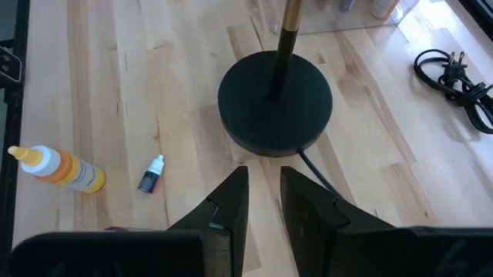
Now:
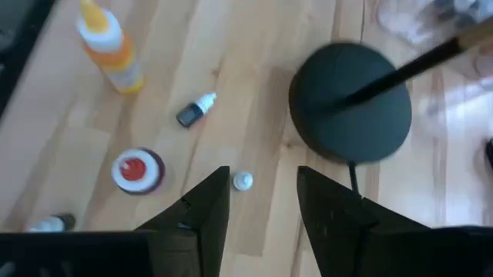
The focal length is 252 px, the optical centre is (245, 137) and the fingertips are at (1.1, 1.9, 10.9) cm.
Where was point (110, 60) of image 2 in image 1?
[59, 176]
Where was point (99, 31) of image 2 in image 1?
[37, 163]
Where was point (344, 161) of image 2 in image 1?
[292, 151]
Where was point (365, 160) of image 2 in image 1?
[309, 141]
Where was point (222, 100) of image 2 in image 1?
[170, 156]
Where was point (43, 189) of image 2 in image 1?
out of view
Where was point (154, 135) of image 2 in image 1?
[130, 210]
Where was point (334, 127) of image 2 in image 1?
[270, 126]
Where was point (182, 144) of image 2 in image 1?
[153, 206]
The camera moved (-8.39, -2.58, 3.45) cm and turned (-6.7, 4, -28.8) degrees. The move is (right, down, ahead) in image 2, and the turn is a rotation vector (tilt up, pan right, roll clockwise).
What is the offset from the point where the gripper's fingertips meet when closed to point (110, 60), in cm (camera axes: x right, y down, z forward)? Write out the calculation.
Same point in image 1: (59, 176)
Lens distortion: small
Without the rotation = (59, 176) rotated by (6.7, -4, 28.8) degrees = (41, 44)
Disparity in x = 41 - 110 = -69 px
Pixels from centre = 41 - 245 = -204 px
Depth = (focal length * move right - pixels from centre * move ahead) / disparity = (252 * (-8.39) - (-204) * 3.45) / (-69) = (-2114.28 - (-703.8)) / (-69) = -1410.48 / (-69) = 20.4 cm
Right of the camera ~ -11.1 cm
Down from the camera ~ -6.3 cm
Offset = (right, down, depth) - fingertips = (-11.1, -6.3, 20.4) - (1.1, 1.9, 10.9) = (-12.2, -8.2, 9.5) cm
If I closed now, would that point be between the fingertips? no
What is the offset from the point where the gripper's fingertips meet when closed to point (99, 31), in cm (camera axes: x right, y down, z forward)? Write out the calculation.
Same point in image 1: (37, 163)
Lens distortion: small
Without the rotation = (37, 163) rotated by (6.7, -4, 28.8) degrees = (24, 19)
Disparity in x = 24 - 99 = -75 px
Pixels from centre = 24 - 245 = -221 px
Depth = (focal length * move right - pixels from centre * move ahead) / disparity = (252 * (-8.39) - (-221) * 3.45) / (-75) = (-2114.28 - (-762.45)) / (-75) = -1351.83 / (-75) = 18.0 cm
Right of the camera ~ -10.6 cm
Down from the camera ~ -7.6 cm
Offset = (right, down, depth) - fingertips = (-10.6, -7.6, 18.0) - (1.1, 1.9, 10.9) = (-11.7, -9.5, 7.1) cm
If I closed now, would that point be between the fingertips? no
